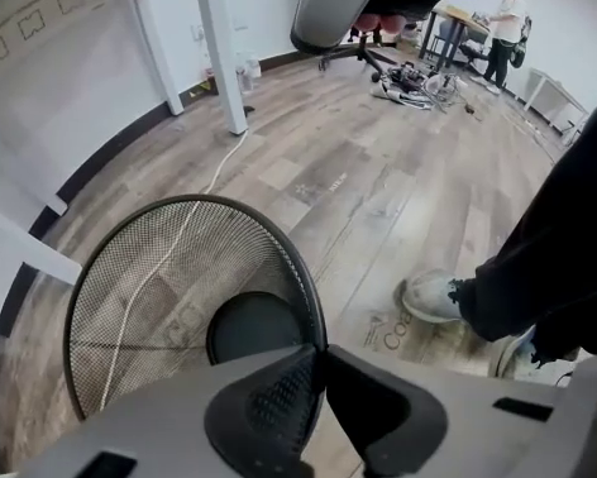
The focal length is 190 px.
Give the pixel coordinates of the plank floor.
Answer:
(396,185)

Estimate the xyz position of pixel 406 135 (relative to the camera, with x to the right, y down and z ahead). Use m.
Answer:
(0.434, -0.435, 0.666)

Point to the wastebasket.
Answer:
(143, 301)

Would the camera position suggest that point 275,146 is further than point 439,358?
Yes

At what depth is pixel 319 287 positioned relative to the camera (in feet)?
1.26

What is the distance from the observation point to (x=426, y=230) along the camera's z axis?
0.44 meters

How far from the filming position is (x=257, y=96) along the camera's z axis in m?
0.88

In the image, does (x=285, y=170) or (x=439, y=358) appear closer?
(x=439, y=358)

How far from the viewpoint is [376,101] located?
0.84 m

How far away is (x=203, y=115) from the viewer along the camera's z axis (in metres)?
0.81

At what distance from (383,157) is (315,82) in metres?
0.78

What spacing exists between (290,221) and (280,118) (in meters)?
0.54

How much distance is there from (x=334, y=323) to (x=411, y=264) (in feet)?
0.75

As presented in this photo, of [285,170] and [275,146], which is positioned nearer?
[285,170]

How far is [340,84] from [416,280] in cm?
119.7

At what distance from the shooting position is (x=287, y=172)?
0.56 meters

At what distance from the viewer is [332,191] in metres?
0.52

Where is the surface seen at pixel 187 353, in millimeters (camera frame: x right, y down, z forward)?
(-233, 230, 327)

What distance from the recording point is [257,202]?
508 millimetres
